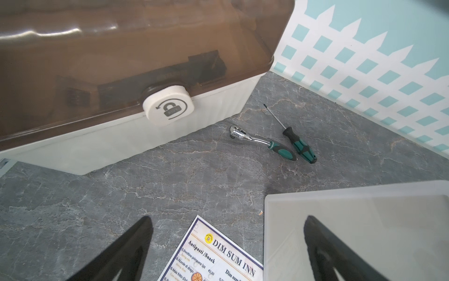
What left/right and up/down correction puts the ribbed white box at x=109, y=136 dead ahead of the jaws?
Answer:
13.6 centimeters left, 0.6 centimeters up.
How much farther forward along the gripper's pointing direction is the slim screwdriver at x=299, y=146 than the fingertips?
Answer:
22.7 centimeters.
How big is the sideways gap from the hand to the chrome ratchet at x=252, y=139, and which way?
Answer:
5.3 centimeters right.
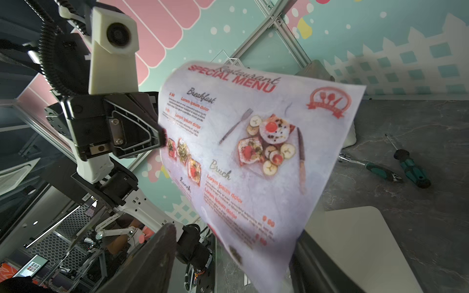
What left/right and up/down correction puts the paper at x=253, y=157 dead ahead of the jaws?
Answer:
1.2 centimeters right, 4.1 centimeters up.
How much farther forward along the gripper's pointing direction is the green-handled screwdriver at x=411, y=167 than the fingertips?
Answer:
19.0 centimeters.
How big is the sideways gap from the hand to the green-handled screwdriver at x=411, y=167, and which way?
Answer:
33.1 centimeters right.
